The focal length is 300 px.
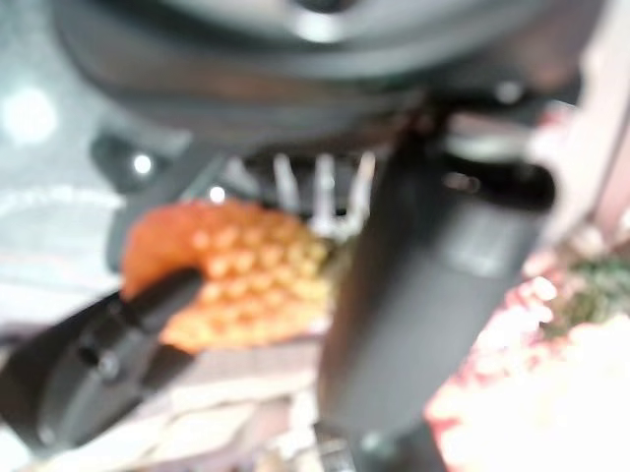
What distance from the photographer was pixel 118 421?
205 millimetres

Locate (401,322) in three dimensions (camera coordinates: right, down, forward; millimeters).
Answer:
(17, 18, 72)

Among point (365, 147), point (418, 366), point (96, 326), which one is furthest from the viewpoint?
point (96, 326)

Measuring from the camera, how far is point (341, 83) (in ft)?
0.154

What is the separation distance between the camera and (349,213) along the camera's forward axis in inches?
7.09

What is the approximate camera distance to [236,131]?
0.185 feet

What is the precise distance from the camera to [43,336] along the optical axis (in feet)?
0.611

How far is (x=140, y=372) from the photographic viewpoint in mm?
180

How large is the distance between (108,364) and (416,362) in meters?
0.156

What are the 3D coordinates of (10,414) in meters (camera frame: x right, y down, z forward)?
(-0.181, 0.094, 0.164)

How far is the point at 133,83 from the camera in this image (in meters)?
0.047

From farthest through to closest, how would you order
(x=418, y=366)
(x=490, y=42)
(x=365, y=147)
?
(x=418, y=366) > (x=365, y=147) > (x=490, y=42)

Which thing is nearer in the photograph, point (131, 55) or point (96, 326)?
point (131, 55)

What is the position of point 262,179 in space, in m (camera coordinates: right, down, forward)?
(-0.027, -0.028, 0.120)

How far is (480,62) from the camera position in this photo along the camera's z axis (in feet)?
0.136

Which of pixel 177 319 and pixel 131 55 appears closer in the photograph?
pixel 131 55

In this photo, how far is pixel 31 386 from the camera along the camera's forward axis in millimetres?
169

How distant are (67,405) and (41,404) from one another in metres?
0.021

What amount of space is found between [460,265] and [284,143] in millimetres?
43

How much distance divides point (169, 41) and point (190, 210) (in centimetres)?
16.7

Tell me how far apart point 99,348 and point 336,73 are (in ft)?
0.585
